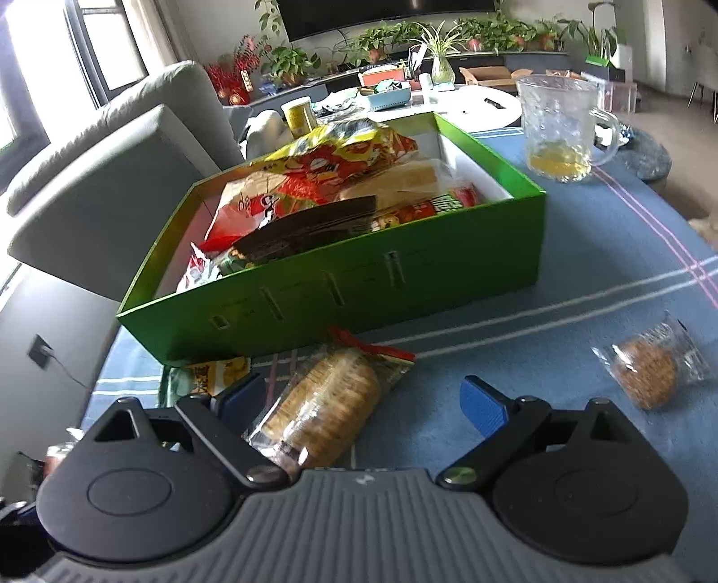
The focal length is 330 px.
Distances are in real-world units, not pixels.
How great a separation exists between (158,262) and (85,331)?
110.0 centimetres

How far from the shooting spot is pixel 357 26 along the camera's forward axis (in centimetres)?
178.8

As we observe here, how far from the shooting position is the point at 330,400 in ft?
0.509

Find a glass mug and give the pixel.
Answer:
(563,130)

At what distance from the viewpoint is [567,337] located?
0.546ft

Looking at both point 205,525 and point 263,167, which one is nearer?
point 205,525

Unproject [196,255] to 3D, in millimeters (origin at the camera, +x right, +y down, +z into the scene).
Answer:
(-115, -30, 210)

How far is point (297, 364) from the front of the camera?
203mm

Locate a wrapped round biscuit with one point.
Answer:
(649, 372)

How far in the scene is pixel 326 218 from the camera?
0.164 metres

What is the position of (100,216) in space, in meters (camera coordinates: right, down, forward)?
(-0.492, -0.154, 0.471)

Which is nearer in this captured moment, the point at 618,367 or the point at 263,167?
the point at 618,367

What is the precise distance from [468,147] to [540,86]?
0.096 m

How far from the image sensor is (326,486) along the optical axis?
0.174ft

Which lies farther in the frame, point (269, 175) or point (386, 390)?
point (269, 175)

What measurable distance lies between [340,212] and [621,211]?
0.255 meters

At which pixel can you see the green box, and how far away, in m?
(359, 283), 0.180 m

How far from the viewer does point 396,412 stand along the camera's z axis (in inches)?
6.50

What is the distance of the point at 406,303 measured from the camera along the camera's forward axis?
0.195m

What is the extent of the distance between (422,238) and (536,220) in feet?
0.221
